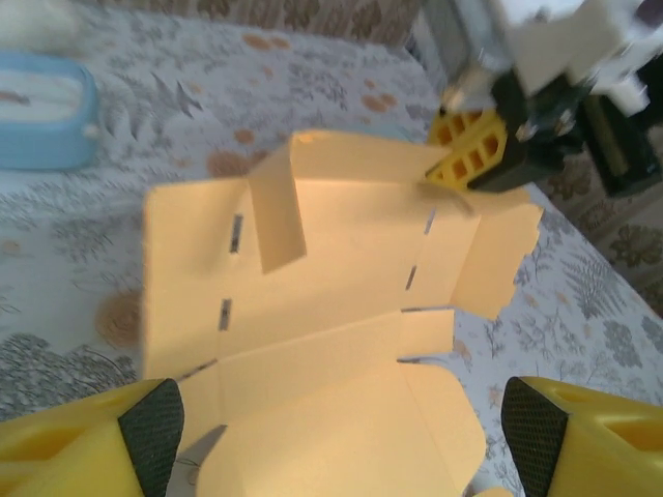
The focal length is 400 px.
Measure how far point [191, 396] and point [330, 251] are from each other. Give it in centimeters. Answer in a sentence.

The vector from point [191, 396] to point [330, 251] has a length of 10.6 cm.

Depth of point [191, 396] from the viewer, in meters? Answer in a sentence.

Point [191, 396] lies at roughly 0.206 m from the camera.

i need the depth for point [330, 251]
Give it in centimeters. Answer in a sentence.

The depth of point [330, 251] is 23.0 cm.

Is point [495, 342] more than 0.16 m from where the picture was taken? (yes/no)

Yes.

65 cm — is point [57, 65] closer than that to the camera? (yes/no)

Yes.

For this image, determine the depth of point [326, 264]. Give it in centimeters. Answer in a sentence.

In this image, the depth of point [326, 264] is roughly 23.3 cm.

